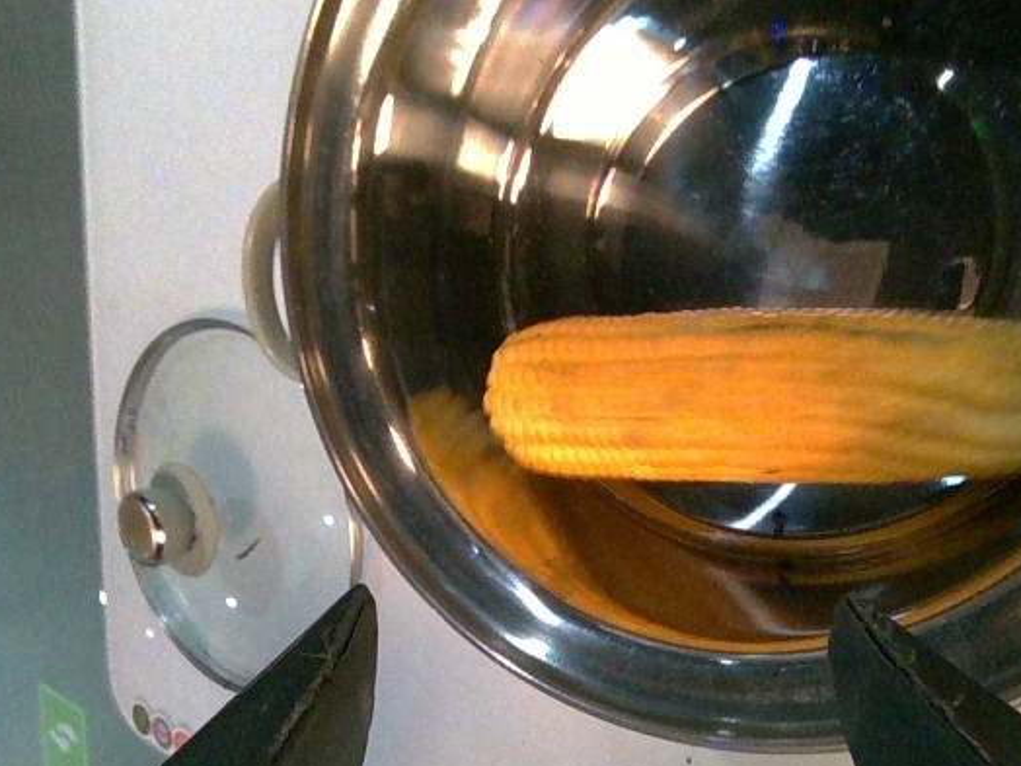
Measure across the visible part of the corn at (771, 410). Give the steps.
True size: about 4.5 cm
Opposite edges: (770, 480), (773, 310)
Apparent size = sqrt((773 - 770)^2 + (480 - 310)^2) = 170 px
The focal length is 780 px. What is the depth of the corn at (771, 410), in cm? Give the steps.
Distance = focal length * true size / apparent size = 780 * 4.5 / 170 = 20.6 cm
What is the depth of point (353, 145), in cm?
22.8
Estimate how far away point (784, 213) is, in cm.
25.2
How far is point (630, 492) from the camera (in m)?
0.288
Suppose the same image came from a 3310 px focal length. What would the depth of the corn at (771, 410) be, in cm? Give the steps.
Distance = focal length * true size / apparent size = 3310 * 4.5 / 170 = 87.6 cm
